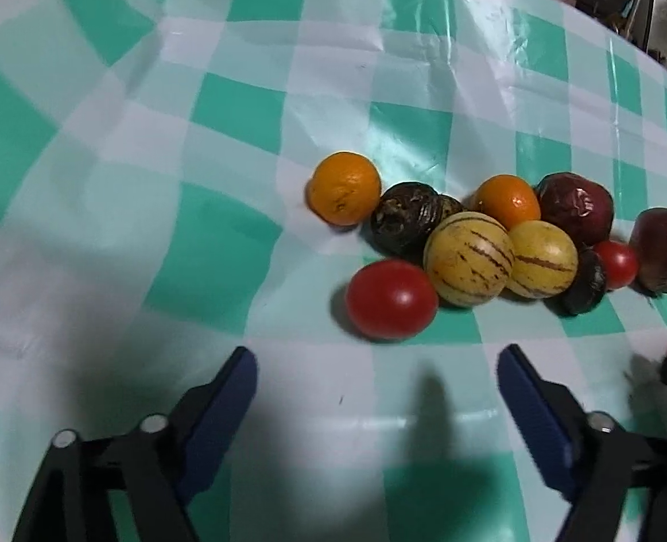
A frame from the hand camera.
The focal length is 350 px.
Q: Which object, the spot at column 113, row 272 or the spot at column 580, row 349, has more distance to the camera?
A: The spot at column 580, row 349
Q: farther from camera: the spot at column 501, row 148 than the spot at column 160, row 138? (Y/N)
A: Y
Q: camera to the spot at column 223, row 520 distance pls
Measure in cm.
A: 10 cm
